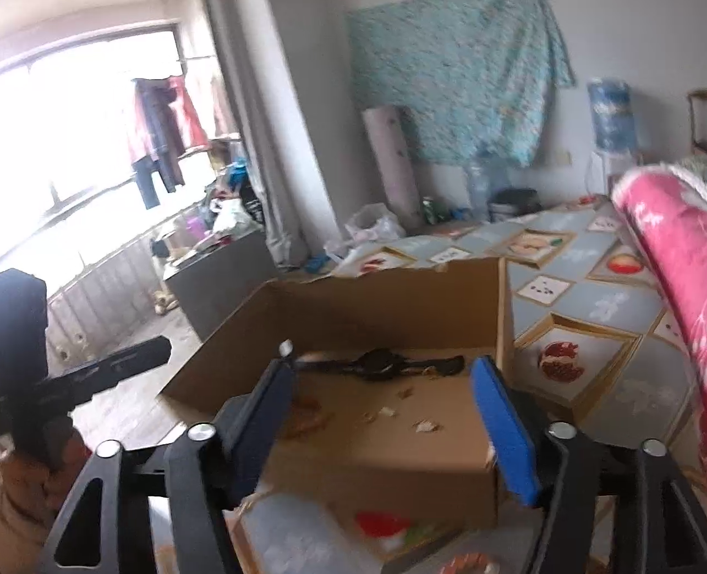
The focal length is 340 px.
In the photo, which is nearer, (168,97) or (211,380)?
(211,380)

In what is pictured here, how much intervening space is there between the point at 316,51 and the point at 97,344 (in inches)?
95.49

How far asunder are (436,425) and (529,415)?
0.220m

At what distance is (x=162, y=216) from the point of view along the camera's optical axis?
2.292 m

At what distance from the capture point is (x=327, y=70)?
174.1cm

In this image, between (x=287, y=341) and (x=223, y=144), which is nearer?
(x=287, y=341)

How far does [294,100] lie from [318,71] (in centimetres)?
28.8

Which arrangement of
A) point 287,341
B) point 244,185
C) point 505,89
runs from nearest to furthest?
point 287,341
point 505,89
point 244,185

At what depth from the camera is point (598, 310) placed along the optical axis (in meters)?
0.302

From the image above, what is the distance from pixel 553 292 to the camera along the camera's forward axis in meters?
0.369

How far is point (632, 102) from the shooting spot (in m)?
1.214

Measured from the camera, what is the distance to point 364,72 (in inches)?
70.41

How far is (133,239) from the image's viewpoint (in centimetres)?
214.3

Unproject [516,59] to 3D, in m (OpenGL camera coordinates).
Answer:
(0.888, 1.298, -1.434)

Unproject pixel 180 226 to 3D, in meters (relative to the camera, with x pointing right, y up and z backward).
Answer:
(-1.022, 0.349, -1.784)

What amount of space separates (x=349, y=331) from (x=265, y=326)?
0.103 metres

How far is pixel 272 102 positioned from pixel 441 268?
1.800m

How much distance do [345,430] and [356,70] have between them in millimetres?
2096

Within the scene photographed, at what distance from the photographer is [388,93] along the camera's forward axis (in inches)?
72.56

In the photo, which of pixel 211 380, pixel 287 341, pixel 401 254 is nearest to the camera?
pixel 211 380

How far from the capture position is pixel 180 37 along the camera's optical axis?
76.47 inches

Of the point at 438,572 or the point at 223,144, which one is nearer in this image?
the point at 438,572

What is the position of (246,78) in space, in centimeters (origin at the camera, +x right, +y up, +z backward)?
(-63.0, 116.8, -158.9)
